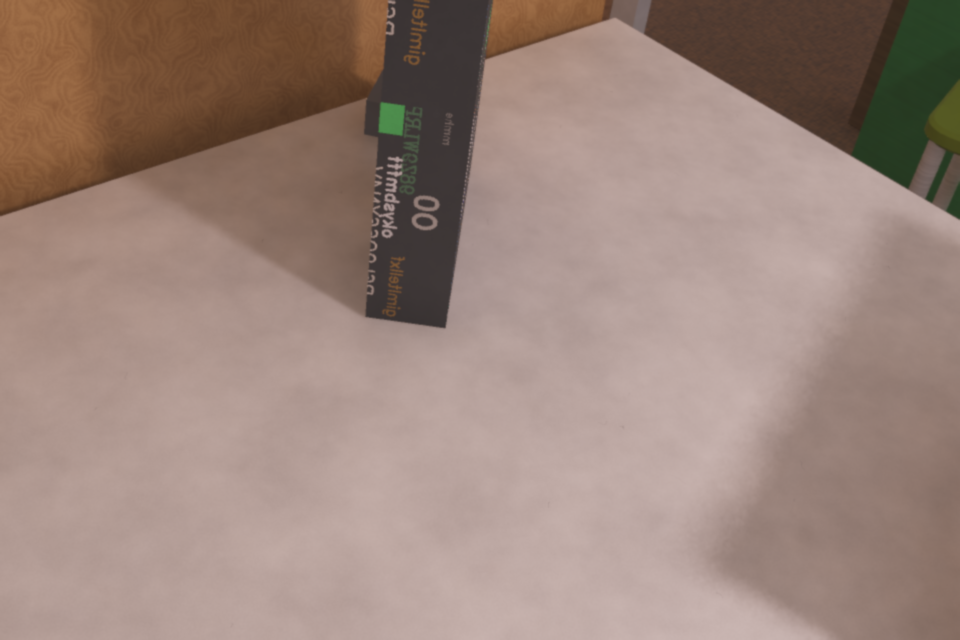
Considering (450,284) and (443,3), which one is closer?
(443,3)

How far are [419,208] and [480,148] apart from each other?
0.790 ft

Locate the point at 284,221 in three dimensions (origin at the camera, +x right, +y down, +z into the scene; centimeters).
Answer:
(-13.7, -6.9, 84.5)

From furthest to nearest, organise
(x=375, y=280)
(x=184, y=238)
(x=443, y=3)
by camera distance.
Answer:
(x=184, y=238)
(x=375, y=280)
(x=443, y=3)

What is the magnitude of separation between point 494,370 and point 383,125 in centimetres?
17.1

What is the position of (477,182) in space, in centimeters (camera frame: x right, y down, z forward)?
(-0.2, -10.4, 91.0)

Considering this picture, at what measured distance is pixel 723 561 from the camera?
2.162 ft

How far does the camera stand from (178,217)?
2.736 feet

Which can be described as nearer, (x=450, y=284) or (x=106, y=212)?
(x=450, y=284)

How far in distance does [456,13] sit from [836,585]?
37.0 cm

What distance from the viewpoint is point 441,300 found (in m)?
0.762

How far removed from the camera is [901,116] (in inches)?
91.71

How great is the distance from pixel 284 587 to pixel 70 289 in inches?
10.65

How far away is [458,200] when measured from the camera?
28.03 inches

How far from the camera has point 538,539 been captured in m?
0.656

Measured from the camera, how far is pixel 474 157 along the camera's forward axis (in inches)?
36.82

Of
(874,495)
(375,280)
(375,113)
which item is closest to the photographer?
(874,495)

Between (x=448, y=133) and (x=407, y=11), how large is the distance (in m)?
0.077

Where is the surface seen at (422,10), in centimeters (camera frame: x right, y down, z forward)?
(-3.0, -16.4, 63.6)

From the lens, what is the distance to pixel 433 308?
2.517 feet

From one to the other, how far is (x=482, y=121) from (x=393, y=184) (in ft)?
0.937

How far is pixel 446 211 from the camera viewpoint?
2.355ft

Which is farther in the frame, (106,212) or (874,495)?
(106,212)
